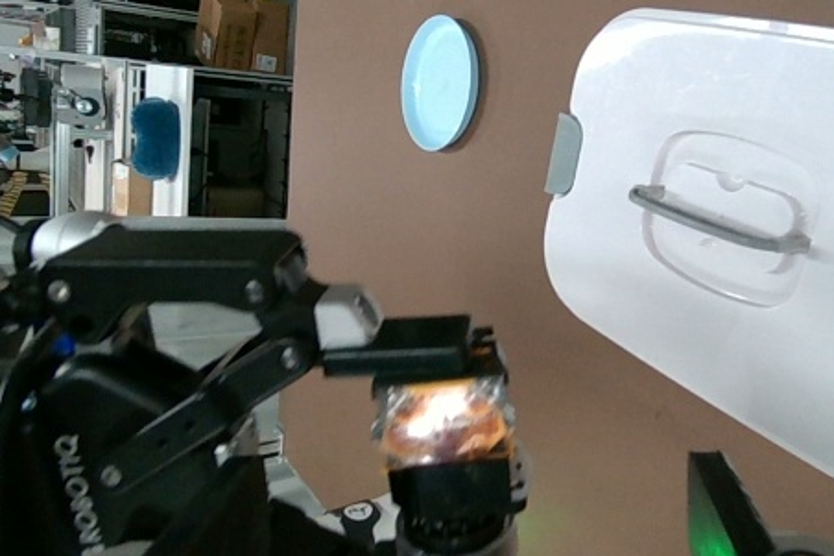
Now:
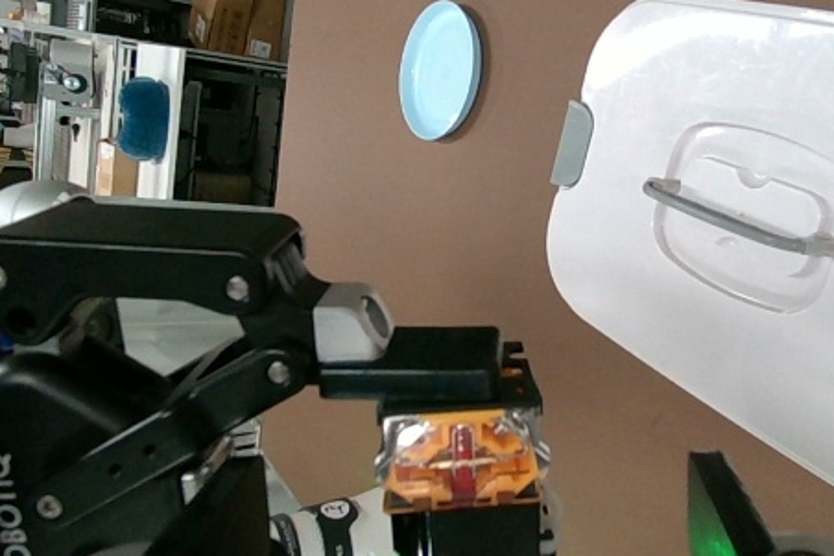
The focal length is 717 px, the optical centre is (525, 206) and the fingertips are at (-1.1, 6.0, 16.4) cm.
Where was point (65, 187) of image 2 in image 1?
[100, 216]
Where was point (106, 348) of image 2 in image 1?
[146, 347]
